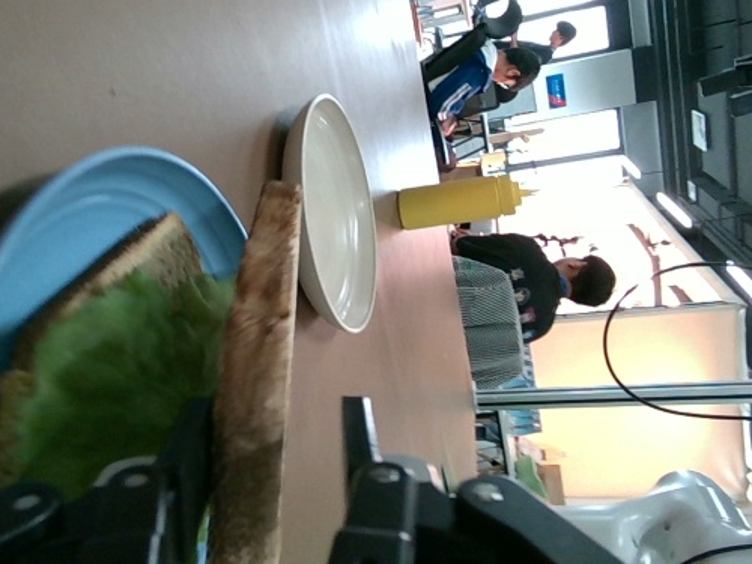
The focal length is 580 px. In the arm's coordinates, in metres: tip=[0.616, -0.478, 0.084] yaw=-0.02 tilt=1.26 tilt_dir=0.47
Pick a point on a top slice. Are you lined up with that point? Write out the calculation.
Top slice: at (259, 324)
Spot straight below the gripper: (127, 432)
Offset right in the picture: about -0.025 m (measured in the arm's xy plane; from this camera angle, the point appears right of the landing spot)
Offset up in the picture: about 0.024 m
Picture right, in the arm's axes = (cos(yaw), sin(yaw)) = (cos(-0.02), sin(-0.02)) = (1.000, -0.020)
Picture up, in the arm's axes = (-sin(yaw), cos(yaw)) = (0.020, 1.000)
Move = offset right * picture right + offset up * picture up = -0.025 * (1.000, -0.020) + 0.024 * (0.020, 1.000) = (-0.025, 0.025) m
Goal = tip + move = (0.616, -0.478) + (-0.025, 0.025) = (0.591, -0.453) m
Distance to move = sqrt((-0.025)^2 + 0.025^2) = 0.035 m
Lined up (within 0.02 m)? 0.035 >= 0.02, so no
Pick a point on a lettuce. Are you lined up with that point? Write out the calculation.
Lettuce: at (116, 369)
Spot straight below the gripper: (127, 432)
Offset right in the picture: about -0.004 m
Offset up in the picture: about 0.019 m
Picture right, in the arm's axes = (cos(yaw), sin(yaw)) = (cos(-0.02), sin(-0.02)) = (1.000, -0.020)
Picture up, in the arm's axes = (-sin(yaw), cos(yaw)) = (0.020, 1.000)
Move = offset right * picture right + offset up * picture up = -0.004 * (1.000, -0.020) + 0.019 * (0.020, 1.000) = (-0.004, 0.019) m
Goal = tip + move = (0.616, -0.478) + (-0.004, 0.019) = (0.612, -0.459) m
Distance to move = sqrt((-0.004)^2 + 0.019^2) = 0.019 m
Lined up (within 0.02 m)? 0.019 < 0.02, so yes
